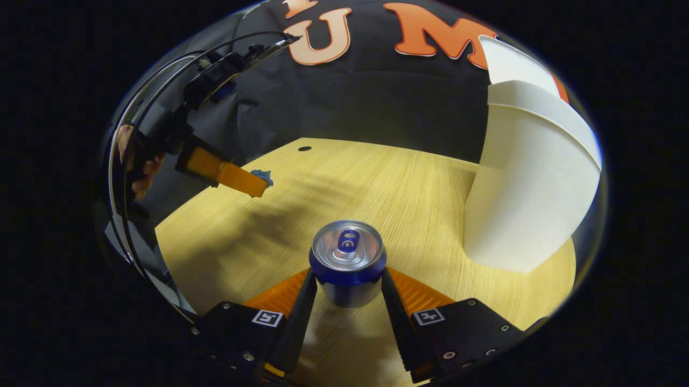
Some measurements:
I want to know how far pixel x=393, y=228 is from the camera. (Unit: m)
0.263m
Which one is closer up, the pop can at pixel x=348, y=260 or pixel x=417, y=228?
the pop can at pixel x=348, y=260
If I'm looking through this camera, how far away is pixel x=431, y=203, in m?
0.310m
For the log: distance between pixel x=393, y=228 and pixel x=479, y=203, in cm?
14.1cm
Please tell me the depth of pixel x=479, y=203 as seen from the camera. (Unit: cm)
18.5cm
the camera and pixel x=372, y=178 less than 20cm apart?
no
